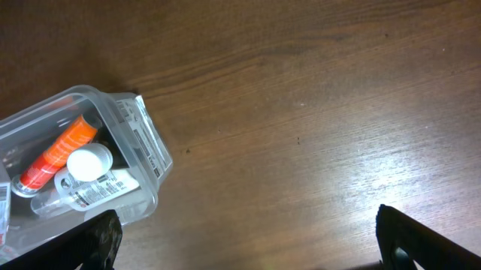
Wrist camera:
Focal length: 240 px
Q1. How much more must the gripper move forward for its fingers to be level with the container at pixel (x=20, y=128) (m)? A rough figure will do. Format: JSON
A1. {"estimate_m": 0.15}

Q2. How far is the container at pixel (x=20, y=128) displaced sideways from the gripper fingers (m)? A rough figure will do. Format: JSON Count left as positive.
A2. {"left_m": 0.22}

